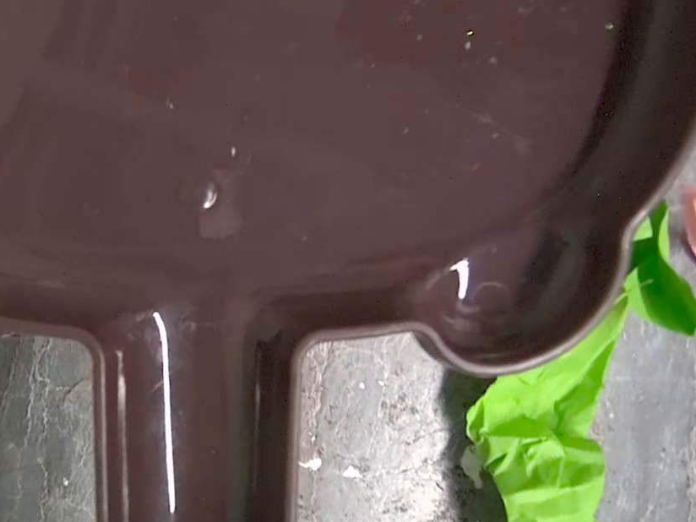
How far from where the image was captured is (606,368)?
0.204 metres

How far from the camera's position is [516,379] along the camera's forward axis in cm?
18.6

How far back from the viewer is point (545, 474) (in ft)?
0.580

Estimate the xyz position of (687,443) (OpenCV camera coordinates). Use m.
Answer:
(0.104, 0.056, 0.210)

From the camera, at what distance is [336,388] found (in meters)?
0.180

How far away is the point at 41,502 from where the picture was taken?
0.506ft

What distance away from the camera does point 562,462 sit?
0.591ft

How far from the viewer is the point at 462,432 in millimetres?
191

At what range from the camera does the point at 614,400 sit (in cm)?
20.4
